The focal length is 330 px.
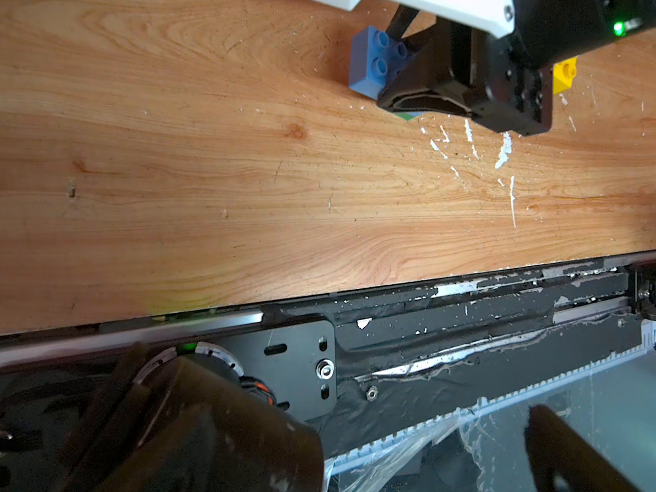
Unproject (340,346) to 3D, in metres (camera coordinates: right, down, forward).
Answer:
(0.012, 0.074, 0.264)

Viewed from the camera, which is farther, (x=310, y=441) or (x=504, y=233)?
(x=504, y=233)

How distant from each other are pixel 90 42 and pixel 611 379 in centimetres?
58.2

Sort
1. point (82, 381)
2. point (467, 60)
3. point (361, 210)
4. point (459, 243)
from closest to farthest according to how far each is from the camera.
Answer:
point (467, 60) < point (82, 381) < point (361, 210) < point (459, 243)

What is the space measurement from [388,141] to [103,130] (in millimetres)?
192

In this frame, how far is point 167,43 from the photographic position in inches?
8.57

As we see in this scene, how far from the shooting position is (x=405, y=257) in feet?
0.906

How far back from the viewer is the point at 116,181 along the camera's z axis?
214 mm

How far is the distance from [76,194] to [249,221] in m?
0.096

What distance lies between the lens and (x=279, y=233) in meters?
0.244

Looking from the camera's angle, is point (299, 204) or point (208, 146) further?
point (299, 204)

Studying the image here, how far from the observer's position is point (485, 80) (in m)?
0.140

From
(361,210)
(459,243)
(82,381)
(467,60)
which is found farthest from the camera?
(459,243)

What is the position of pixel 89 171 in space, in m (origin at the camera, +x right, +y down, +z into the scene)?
(-0.137, -0.041, 0.210)

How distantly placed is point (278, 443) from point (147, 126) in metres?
0.187

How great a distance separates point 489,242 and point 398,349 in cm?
13.1

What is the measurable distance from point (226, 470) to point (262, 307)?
0.125 metres

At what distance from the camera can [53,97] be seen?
7.99 inches

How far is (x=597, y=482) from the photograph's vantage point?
0.203ft

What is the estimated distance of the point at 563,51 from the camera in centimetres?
13.1

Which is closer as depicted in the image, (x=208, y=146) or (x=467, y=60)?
(x=467, y=60)

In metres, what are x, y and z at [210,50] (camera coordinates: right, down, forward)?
(-0.076, -0.122, 0.225)

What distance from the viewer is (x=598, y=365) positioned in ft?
1.196
